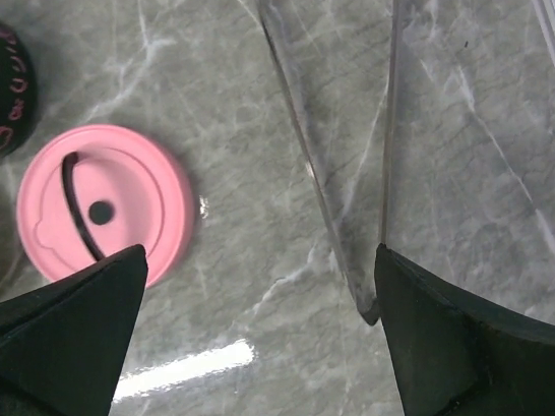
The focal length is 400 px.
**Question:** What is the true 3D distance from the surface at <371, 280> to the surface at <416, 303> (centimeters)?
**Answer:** 17.8 cm

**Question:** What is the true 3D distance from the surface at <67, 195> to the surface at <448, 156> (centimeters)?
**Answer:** 24.9 cm

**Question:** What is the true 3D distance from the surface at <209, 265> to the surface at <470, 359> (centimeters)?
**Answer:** 22.8 cm

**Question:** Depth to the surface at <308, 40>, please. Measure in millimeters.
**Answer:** 276 mm

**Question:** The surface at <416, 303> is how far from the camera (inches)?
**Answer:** 4.2 in

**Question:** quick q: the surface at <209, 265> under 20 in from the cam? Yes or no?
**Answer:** yes

